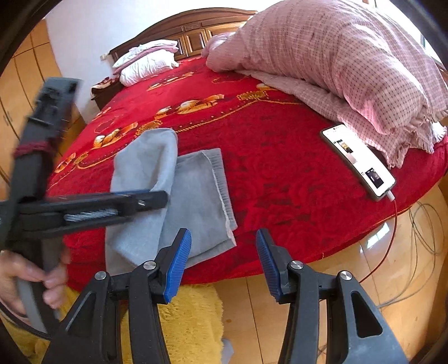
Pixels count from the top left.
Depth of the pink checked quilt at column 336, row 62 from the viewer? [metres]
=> Approximately 0.166 m.
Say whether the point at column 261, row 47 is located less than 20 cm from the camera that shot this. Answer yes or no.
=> No
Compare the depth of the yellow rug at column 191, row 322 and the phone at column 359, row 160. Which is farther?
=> The phone is farther.
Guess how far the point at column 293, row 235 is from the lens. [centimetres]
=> Roughly 19.6 cm.
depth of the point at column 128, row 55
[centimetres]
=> Somewhere near 106.7 cm.
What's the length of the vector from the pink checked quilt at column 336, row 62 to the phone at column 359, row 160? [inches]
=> Approximately 6.5 in.
